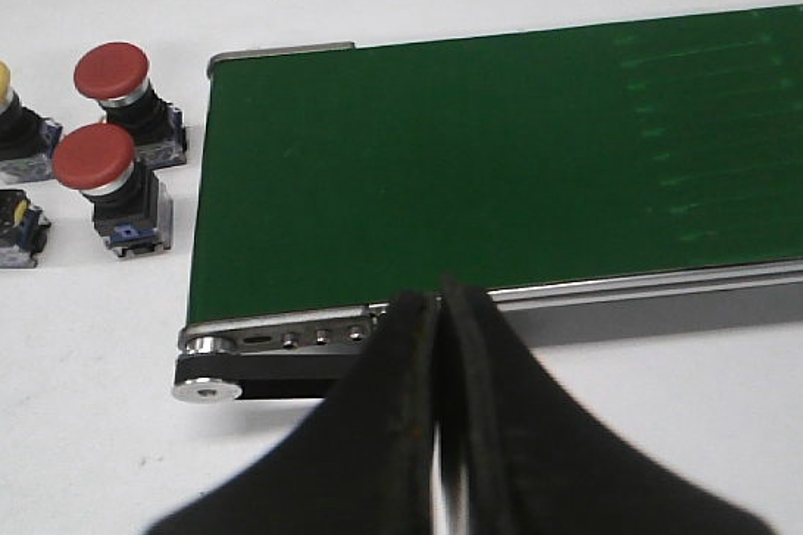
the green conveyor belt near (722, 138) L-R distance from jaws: right 0.142 m
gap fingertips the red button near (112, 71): 0.322 m
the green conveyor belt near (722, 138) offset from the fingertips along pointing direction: 0.235 m
